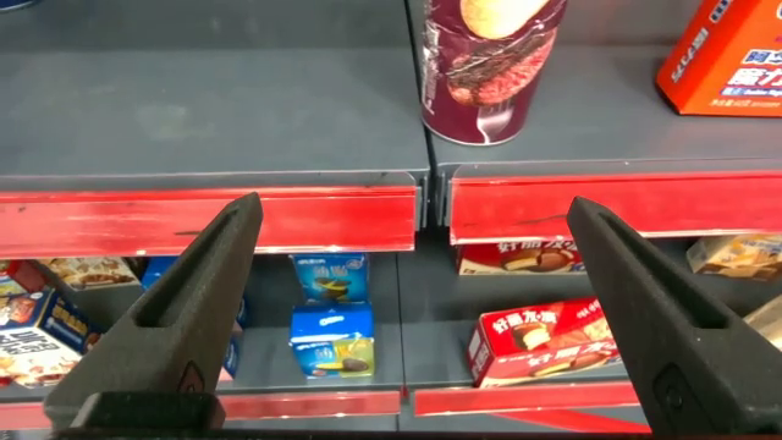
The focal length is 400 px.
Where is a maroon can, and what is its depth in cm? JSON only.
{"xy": [490, 37], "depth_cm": 18.2}
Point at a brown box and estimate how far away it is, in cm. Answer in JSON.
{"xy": [731, 256], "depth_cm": 57.0}
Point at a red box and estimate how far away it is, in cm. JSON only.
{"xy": [539, 341], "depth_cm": 45.0}
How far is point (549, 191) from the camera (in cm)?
22.0
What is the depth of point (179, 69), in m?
0.287
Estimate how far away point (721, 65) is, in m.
0.218
